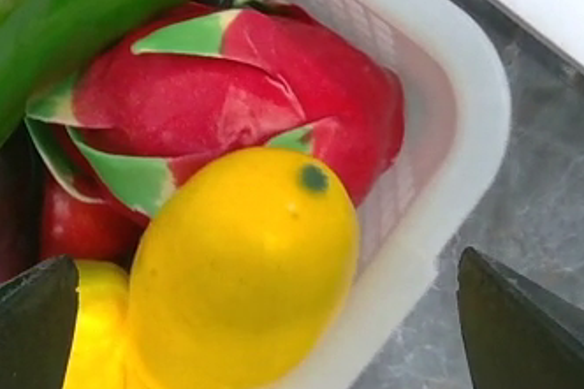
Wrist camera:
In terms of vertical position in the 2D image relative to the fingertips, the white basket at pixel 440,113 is further up.
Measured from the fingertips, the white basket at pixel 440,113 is 9 centimetres away.
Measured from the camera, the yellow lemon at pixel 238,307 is 16 centimetres away.
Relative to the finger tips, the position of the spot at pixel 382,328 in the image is lower.
